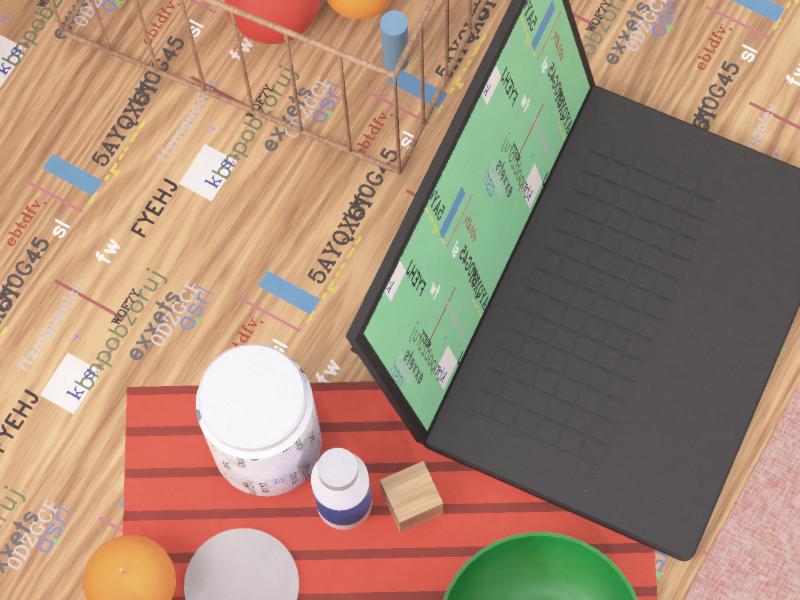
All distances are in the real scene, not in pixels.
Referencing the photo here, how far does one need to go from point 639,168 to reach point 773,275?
0.14 metres

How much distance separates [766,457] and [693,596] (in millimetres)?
179

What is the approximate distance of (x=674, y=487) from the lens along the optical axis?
5.254ft

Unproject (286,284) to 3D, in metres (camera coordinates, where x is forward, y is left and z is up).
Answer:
(1.677, 0.094, 0.013)

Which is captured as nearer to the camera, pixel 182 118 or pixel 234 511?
pixel 234 511

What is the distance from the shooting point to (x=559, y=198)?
1.68 m

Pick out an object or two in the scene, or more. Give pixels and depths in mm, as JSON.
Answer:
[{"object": "jar", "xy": [259, 419], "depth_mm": 1490}, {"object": "cylinder", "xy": [393, 38], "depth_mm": 1678}]

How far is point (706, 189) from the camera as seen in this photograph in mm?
1682

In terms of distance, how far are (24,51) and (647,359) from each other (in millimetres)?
598

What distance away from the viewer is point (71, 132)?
1726 mm

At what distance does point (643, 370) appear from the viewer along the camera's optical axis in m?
1.63

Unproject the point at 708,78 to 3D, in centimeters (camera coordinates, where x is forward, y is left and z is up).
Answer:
(173.0, -26.3, 18.9)

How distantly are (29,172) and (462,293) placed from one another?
1.303ft

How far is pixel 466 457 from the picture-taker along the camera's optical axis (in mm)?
1613

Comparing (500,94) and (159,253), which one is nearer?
(500,94)

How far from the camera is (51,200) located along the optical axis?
1.71 meters

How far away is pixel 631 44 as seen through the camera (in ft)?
5.72
